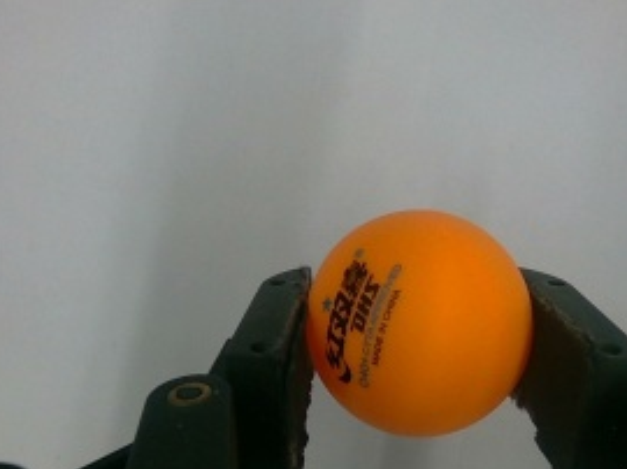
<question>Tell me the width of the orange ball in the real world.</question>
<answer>36 mm.</answer>
